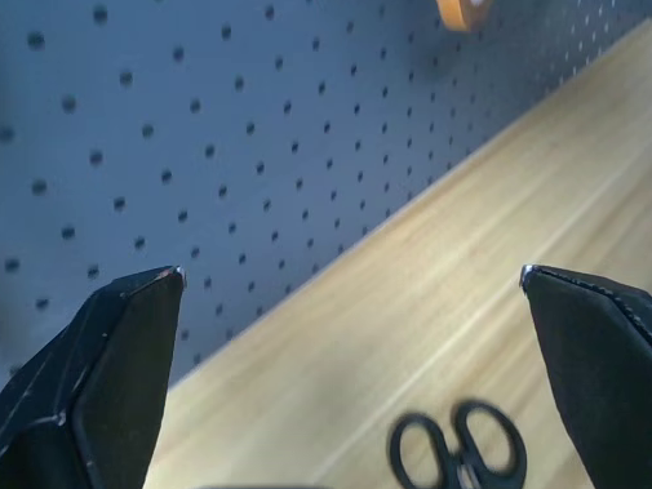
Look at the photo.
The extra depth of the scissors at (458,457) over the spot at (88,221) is 3.7 centimeters.
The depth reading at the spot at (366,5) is 26.0 centimeters.
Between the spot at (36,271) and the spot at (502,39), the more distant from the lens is the spot at (502,39).
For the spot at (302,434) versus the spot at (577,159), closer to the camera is the spot at (302,434).
